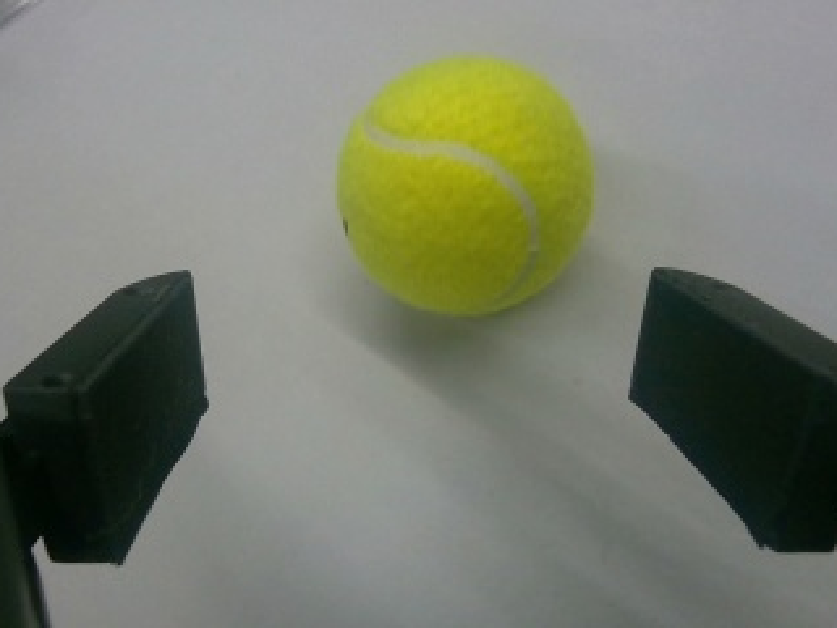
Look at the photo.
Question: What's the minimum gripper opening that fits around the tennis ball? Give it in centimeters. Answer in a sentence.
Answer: The tennis ball has a width of 5.9 centimetres.

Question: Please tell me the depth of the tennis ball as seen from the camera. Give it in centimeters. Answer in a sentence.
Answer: Along the camera's viewing axis, the tennis ball is 11.9 centimetres out.

